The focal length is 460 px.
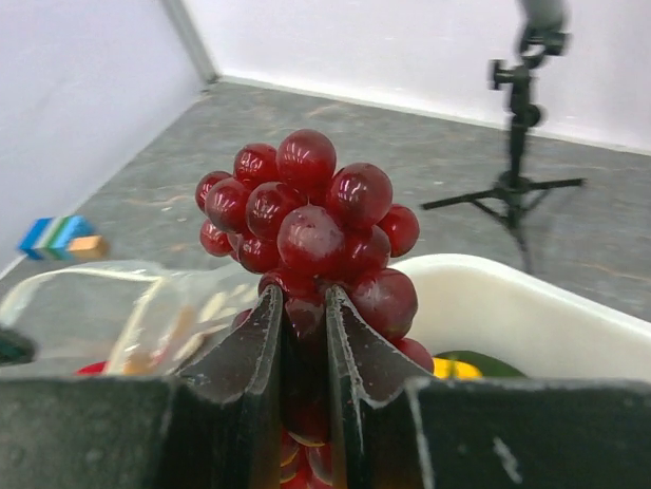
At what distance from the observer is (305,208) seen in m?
0.137

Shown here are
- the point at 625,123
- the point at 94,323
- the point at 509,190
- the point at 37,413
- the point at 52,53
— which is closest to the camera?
the point at 37,413

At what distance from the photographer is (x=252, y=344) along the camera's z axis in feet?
0.306

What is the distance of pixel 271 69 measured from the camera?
2.854 feet

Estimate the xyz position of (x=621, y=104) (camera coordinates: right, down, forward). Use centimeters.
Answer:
(35.2, -16.7, 54.8)

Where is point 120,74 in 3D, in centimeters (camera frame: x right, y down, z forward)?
(-39.0, -32.3, 84.9)

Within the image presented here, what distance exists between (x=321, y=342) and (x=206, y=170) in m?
0.680

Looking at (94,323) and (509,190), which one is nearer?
(94,323)

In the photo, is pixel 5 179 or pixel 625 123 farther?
pixel 5 179

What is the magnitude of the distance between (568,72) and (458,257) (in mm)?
357

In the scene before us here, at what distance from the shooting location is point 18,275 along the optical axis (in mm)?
712

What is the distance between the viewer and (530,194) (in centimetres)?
55.2

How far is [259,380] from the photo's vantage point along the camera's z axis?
0.075m

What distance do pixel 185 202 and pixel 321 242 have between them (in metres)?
0.628

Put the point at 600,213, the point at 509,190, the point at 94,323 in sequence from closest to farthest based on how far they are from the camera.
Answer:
1. the point at 94,323
2. the point at 509,190
3. the point at 600,213

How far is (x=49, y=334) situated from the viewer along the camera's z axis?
0.346m

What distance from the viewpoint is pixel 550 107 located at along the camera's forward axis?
0.601 metres

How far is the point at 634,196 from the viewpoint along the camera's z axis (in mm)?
515

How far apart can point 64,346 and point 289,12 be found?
2.023 feet

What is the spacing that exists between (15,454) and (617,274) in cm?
53.6

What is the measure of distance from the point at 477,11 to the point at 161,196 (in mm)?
533

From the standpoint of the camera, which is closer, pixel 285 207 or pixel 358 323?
pixel 358 323

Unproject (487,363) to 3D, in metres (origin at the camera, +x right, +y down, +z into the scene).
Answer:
(0.137, 0.101, 0.389)
